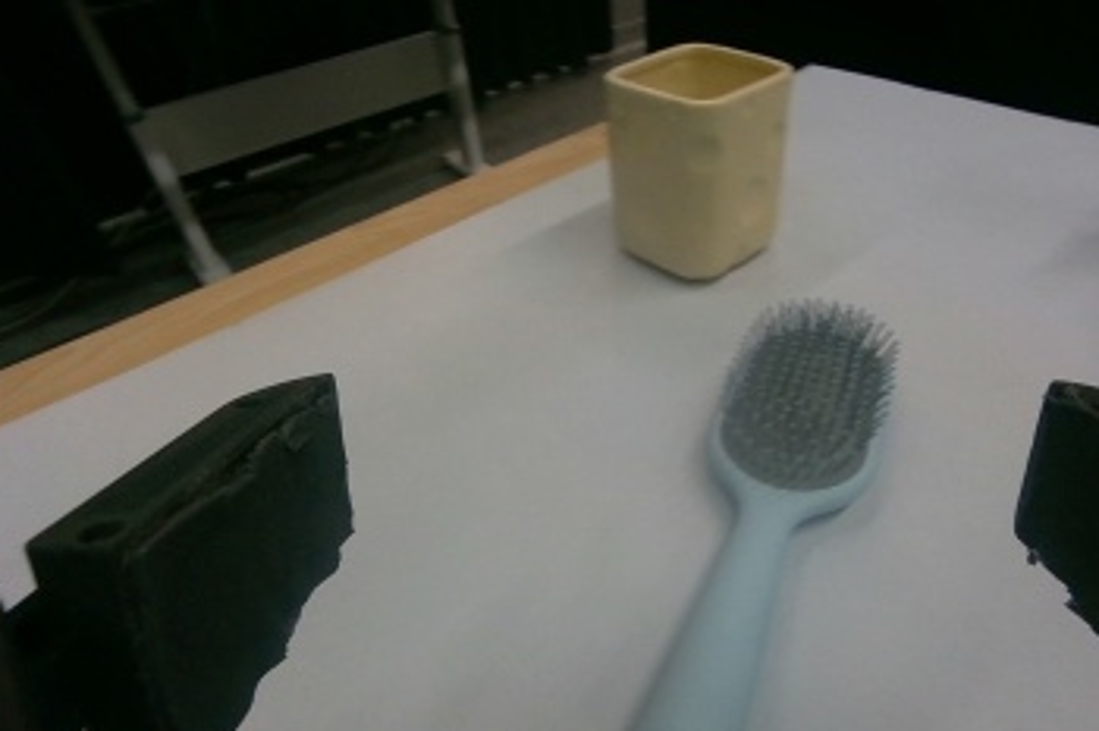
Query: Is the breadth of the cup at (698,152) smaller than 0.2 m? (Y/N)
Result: Y
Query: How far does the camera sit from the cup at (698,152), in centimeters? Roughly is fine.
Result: 35 cm
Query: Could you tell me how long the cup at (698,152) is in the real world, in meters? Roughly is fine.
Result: 0.14 m
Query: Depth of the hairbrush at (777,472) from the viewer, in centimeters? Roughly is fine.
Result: 27 cm
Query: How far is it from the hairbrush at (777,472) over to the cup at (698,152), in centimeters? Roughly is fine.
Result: 18 cm
